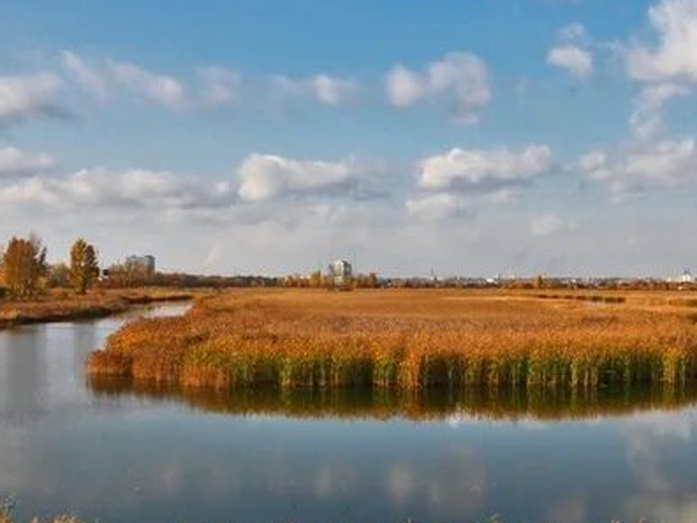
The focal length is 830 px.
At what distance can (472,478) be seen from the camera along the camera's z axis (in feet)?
54.2

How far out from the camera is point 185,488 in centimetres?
1576

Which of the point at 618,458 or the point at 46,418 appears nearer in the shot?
the point at 618,458

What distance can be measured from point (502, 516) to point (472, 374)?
15.4 metres

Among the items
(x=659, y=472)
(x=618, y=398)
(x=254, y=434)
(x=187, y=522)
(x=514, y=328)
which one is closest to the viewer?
(x=187, y=522)

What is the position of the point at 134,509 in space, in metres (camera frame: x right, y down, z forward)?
(-3.69, 4.32, 14.23)

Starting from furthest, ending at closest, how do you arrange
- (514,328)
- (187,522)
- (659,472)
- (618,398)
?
(514,328)
(618,398)
(659,472)
(187,522)

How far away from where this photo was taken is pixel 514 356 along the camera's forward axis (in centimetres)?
2954

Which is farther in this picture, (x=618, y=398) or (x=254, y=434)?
(x=618, y=398)

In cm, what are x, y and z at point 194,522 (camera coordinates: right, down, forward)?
(-252, 430, 1348)

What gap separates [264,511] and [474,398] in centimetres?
1375

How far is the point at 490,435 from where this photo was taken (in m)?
21.0

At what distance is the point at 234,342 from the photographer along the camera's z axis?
3211 cm

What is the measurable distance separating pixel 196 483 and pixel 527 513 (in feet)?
21.2

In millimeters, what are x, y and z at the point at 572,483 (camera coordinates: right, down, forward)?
(4458, 4416, 16122)

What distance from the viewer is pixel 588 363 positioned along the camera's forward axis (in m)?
29.5

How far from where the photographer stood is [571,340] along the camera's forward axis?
103ft

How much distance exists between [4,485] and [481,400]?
15.1 meters

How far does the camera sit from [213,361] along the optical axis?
3020cm

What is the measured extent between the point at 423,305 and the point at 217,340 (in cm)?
4408

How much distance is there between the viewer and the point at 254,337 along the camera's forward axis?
34.4m

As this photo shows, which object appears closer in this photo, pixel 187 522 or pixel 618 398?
pixel 187 522

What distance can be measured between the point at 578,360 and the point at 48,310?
56453mm
